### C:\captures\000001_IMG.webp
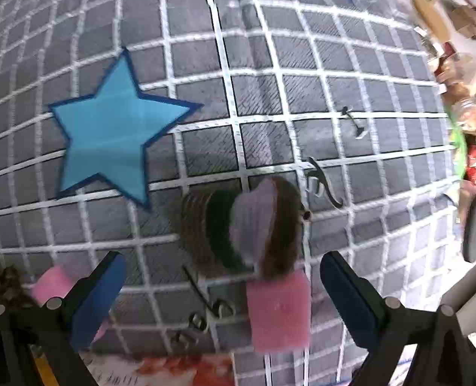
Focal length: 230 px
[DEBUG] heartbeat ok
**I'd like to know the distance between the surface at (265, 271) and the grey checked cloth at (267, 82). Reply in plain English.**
In the real scene, the surface at (265, 271) and the grey checked cloth at (267, 82) are separated by 13.8 centimetres, point to point.

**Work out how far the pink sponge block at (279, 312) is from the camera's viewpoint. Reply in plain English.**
From the lens, the pink sponge block at (279, 312) is about 15.3 centimetres away.

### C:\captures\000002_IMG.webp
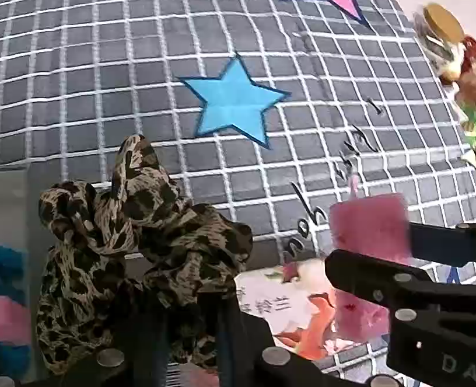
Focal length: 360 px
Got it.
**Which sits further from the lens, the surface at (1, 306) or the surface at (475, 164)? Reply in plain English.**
Looking at the surface at (475, 164) and the surface at (1, 306), the one further back is the surface at (475, 164).

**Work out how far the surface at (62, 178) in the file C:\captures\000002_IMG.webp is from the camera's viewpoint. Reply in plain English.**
The surface at (62, 178) in the file C:\captures\000002_IMG.webp is at a depth of 35.1 centimetres.

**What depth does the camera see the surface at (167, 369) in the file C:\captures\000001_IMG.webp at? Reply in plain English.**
By my estimate, the surface at (167, 369) in the file C:\captures\000001_IMG.webp is 14.7 centimetres from the camera.

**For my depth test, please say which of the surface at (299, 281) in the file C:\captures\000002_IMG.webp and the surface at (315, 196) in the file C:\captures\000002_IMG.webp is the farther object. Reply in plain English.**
When the surface at (299, 281) in the file C:\captures\000002_IMG.webp and the surface at (315, 196) in the file C:\captures\000002_IMG.webp are compared by camera distance, the farther is the surface at (315, 196) in the file C:\captures\000002_IMG.webp.

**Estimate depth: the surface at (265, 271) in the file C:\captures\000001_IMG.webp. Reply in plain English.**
The camera is separated from the surface at (265, 271) in the file C:\captures\000001_IMG.webp by 11.7 centimetres.

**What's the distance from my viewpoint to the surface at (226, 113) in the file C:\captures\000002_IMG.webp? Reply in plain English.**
Seen from the camera, the surface at (226, 113) in the file C:\captures\000002_IMG.webp lies at a depth of 41.9 centimetres.

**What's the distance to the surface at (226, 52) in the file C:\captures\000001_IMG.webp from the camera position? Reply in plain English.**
The z-distance from the camera to the surface at (226, 52) in the file C:\captures\000001_IMG.webp is 16.1 centimetres.

